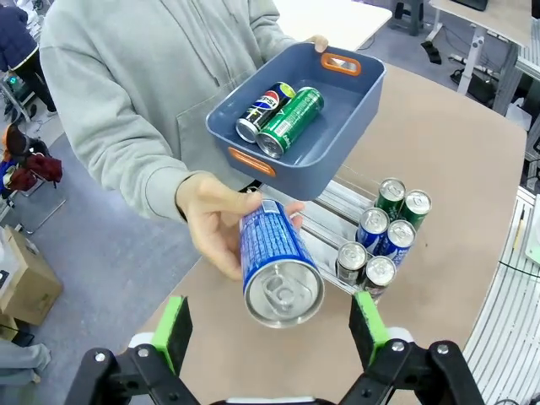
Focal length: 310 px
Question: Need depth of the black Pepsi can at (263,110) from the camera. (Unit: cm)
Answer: 47.5 cm

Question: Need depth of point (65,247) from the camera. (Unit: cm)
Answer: 184.9 cm

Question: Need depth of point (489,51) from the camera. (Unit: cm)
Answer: 218.7 cm

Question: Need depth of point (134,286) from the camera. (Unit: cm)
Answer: 163.5 cm

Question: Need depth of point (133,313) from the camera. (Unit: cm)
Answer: 155.0 cm

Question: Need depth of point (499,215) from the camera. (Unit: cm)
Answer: 60.9 cm

